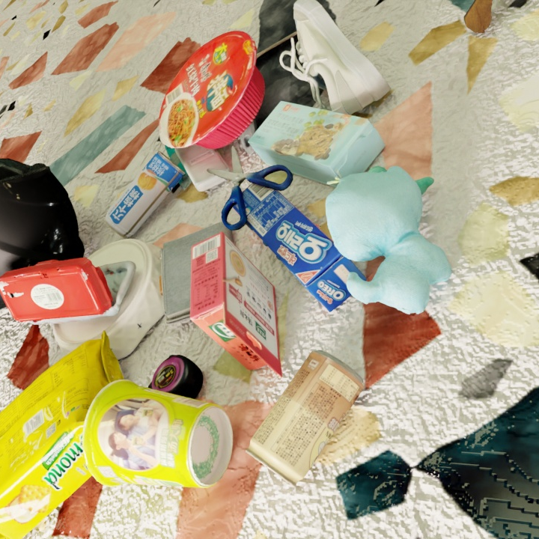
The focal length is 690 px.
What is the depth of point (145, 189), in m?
1.006
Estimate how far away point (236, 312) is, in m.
0.706
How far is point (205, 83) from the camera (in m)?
0.968
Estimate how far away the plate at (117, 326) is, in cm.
95.3
